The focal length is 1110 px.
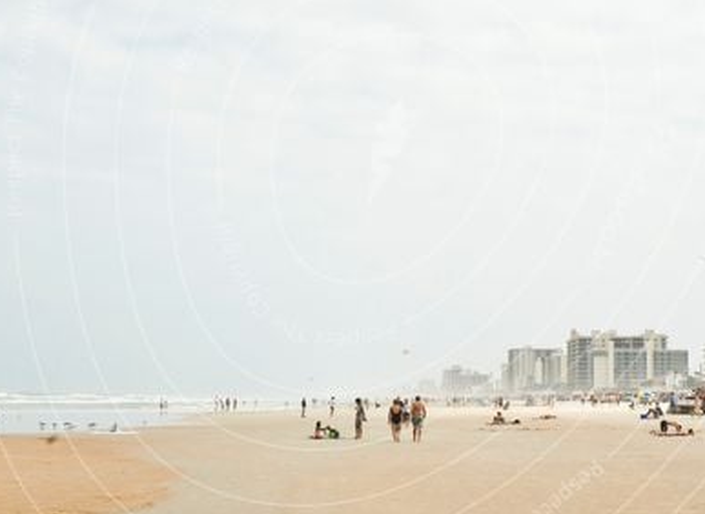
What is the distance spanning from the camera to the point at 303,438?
6667cm

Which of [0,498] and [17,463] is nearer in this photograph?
[0,498]

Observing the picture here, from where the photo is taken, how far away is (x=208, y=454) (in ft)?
168

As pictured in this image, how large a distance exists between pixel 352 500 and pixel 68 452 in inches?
1118

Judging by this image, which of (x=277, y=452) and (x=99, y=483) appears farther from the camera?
(x=277, y=452)

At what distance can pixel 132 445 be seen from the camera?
60.5 meters

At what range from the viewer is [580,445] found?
174 ft

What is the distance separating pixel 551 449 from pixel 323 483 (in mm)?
20054

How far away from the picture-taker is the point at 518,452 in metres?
48.1

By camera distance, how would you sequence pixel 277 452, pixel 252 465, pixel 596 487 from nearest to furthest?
pixel 596 487 < pixel 252 465 < pixel 277 452

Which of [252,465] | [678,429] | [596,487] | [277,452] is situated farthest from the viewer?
[678,429]

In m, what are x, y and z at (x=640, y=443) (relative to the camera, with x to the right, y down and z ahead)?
(13.87, 8.97, 53.52)

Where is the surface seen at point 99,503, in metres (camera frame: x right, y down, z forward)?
(-6.45, 6.28, 28.89)

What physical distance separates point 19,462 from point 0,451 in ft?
27.5

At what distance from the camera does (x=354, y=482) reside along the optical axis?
3370 cm

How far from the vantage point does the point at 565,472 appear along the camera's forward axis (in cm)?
3651

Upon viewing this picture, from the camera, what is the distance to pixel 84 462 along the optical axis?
46392mm

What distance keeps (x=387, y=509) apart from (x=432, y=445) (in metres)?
30.1

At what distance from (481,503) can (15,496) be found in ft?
43.8

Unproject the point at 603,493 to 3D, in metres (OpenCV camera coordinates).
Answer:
(6.55, 6.13, 29.03)

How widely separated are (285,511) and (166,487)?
8780 mm

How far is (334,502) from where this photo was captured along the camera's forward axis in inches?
1089

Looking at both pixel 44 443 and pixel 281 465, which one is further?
pixel 44 443
